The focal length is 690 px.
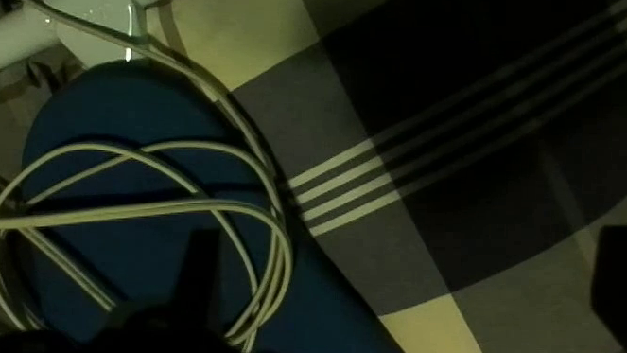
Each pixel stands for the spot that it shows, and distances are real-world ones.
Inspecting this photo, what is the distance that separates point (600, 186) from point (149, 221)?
24.4cm

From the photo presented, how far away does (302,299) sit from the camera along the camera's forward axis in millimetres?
394

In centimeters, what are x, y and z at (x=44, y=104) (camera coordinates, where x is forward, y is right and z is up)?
(37.8, -14.9, 4.0)

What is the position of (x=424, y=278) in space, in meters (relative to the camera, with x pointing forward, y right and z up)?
(0.390, 0.061, -0.057)

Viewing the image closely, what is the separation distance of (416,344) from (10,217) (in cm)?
23.8

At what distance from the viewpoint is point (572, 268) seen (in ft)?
1.242

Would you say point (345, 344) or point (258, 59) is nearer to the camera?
point (258, 59)

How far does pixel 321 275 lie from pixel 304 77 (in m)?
0.112

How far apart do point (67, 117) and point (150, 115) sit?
49 mm

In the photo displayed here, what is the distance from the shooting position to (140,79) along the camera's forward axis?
36.3 cm

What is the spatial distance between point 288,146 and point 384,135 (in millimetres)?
51

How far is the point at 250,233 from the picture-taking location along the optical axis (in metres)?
0.368

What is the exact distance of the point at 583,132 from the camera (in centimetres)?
37.4

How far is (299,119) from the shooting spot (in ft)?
1.206

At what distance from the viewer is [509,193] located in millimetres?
371

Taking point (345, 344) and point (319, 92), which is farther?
point (345, 344)

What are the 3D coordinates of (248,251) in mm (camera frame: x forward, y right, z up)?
(373, -35, -40)

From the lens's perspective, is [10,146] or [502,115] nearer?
[502,115]

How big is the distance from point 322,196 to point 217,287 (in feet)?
0.809

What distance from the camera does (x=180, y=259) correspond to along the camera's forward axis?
1.275ft

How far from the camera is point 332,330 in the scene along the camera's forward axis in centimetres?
39.8
